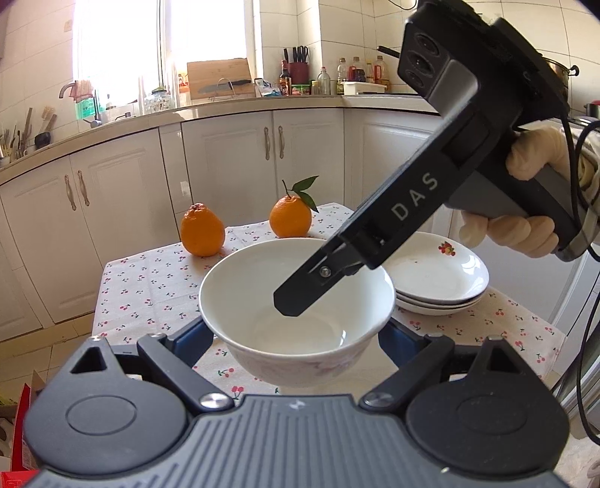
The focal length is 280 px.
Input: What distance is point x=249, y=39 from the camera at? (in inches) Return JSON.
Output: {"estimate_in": 52.7}
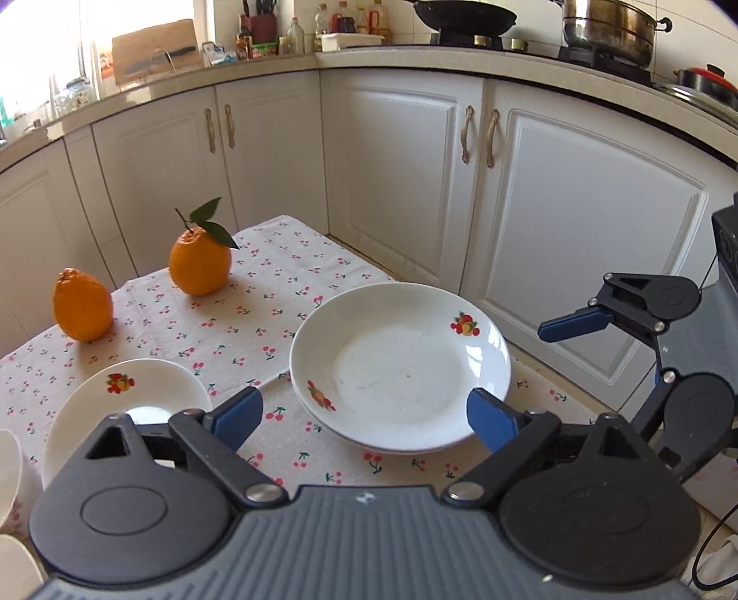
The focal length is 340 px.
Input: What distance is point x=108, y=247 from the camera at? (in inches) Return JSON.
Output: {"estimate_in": 31.8}
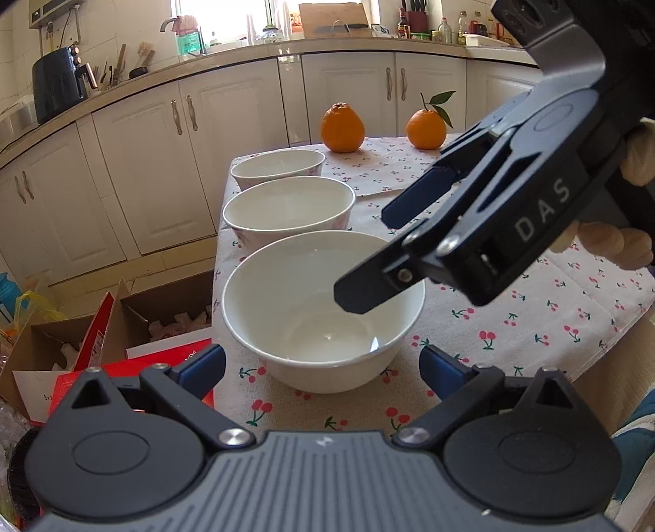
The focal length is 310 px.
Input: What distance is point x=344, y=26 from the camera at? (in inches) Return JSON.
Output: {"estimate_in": 46.4}
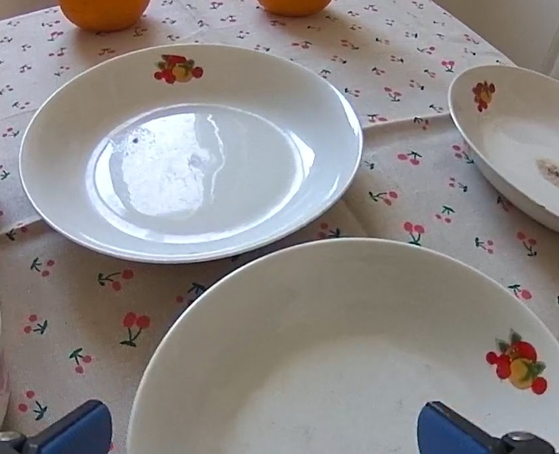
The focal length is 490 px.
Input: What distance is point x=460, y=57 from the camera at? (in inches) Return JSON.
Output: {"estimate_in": 16.2}
